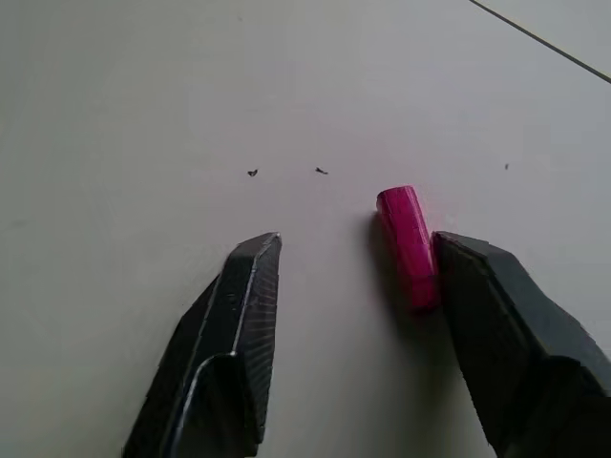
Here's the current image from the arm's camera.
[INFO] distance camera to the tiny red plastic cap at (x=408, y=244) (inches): 3.8
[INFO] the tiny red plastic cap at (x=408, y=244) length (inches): 1.4
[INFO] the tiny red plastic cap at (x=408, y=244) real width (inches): 0.4
